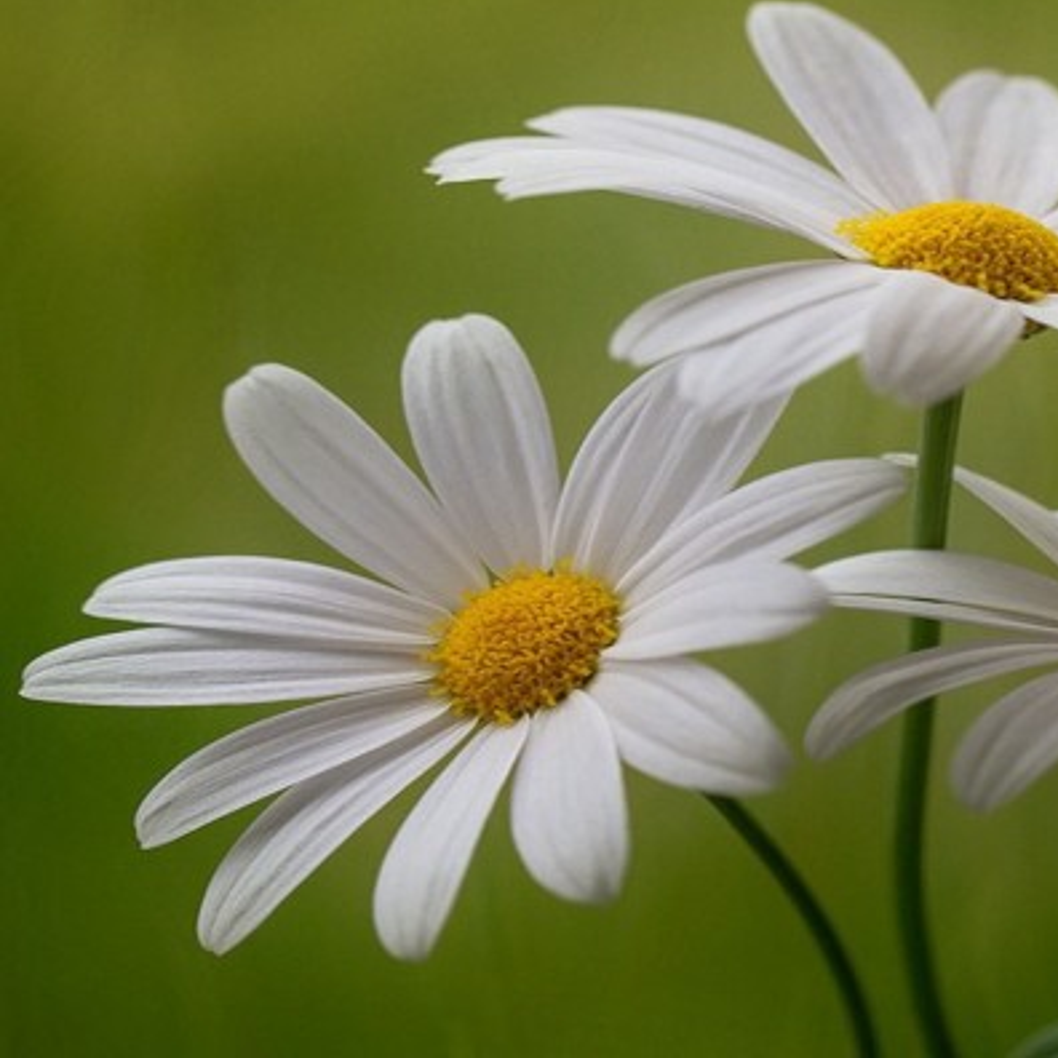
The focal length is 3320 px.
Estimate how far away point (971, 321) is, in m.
0.145
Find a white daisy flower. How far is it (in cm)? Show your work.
Pixel: (466, 629)
Endpoints: (25, 693), (899, 484)
Size in pixels = sqrt((899 - 25)^2 + (693 - 484)^2) = 899 px
Real size ≈ 4.3 cm
Depth = focal length * real size / size in pixels = 3320 * 4.3 / 899 = 15.9 cm
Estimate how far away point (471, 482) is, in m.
0.165
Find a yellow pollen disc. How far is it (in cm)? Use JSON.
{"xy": [976, 249], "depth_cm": 16.0}
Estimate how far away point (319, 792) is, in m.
0.155
